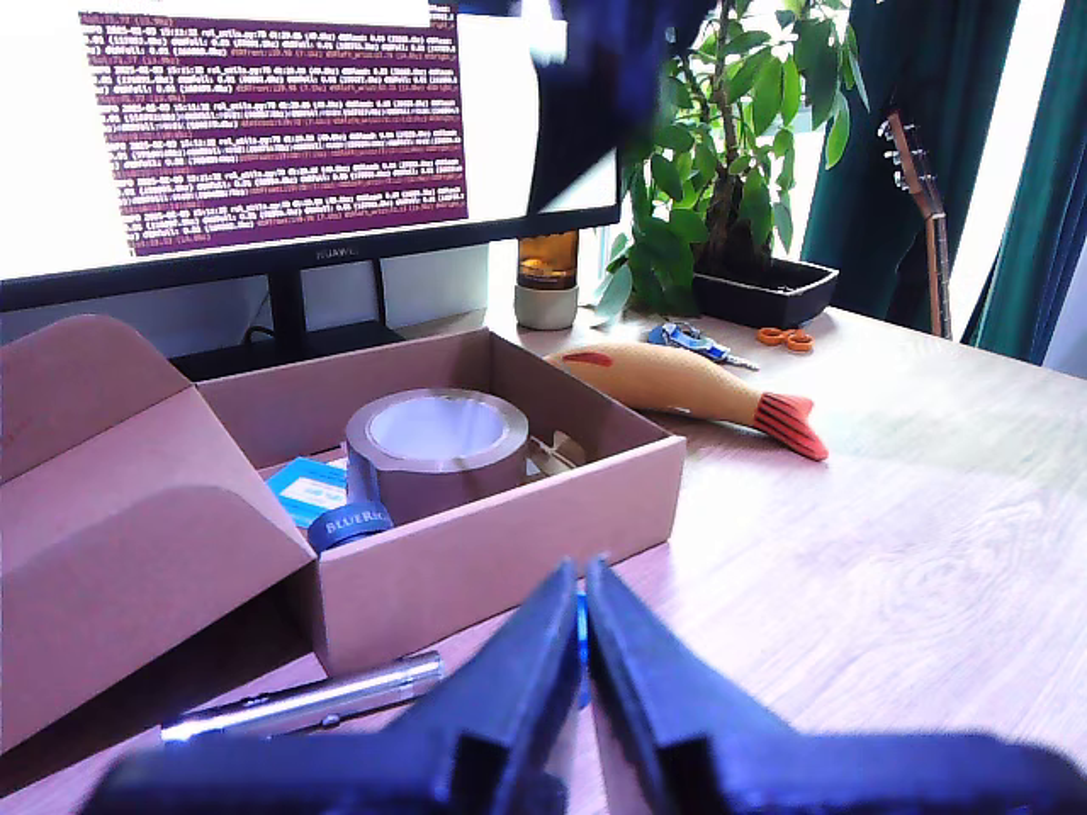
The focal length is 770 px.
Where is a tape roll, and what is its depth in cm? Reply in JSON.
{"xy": [437, 445], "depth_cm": 43.5}
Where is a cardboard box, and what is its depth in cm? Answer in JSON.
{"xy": [510, 537], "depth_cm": 35.8}
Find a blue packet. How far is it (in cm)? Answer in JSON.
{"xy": [311, 489], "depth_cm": 47.2}
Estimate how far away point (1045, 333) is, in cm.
151.8
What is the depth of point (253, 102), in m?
0.47
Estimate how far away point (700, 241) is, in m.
0.79
